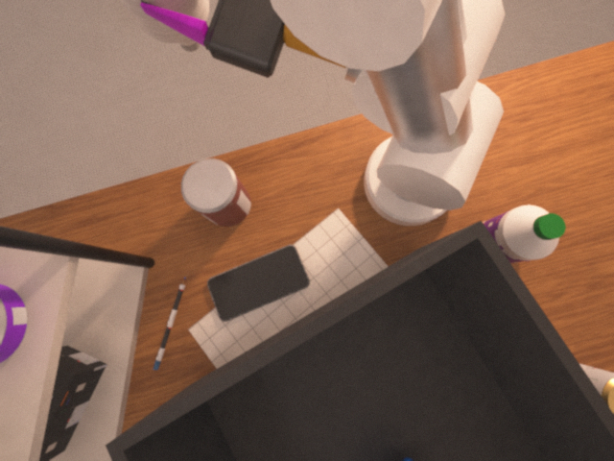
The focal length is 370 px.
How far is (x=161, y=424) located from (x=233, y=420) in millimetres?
227

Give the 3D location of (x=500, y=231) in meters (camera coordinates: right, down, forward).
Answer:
(0.250, 0.002, 0.475)

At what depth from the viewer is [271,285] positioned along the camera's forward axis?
55.6 centimetres

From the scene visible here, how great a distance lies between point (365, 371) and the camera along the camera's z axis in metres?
0.54

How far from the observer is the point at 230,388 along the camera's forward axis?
53.9 centimetres

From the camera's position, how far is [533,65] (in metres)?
0.61

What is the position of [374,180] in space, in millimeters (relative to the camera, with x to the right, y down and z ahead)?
(101, -75, 551)

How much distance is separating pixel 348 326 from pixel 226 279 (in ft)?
0.64

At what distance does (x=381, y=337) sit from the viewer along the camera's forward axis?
1.784ft

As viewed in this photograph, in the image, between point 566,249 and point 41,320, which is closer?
point 41,320

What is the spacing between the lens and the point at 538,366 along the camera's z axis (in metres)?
0.38

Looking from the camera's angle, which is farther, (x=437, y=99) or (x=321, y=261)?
(x=321, y=261)

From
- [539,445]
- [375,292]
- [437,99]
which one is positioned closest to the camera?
[437,99]

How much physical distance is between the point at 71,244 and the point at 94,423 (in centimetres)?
30.1

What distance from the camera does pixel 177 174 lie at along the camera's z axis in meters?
0.60

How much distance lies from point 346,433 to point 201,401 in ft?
0.92

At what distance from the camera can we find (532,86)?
60.6cm
